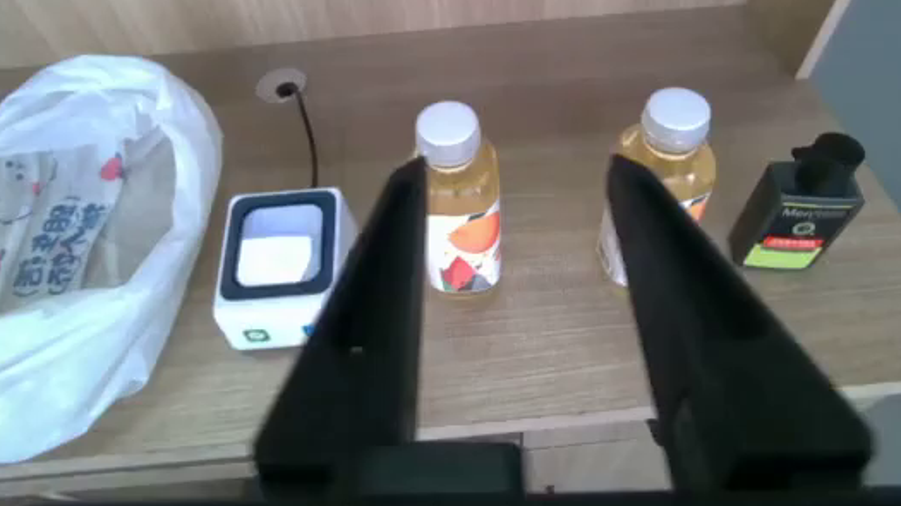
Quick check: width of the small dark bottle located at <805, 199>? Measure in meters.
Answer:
Roughly 0.076 meters.
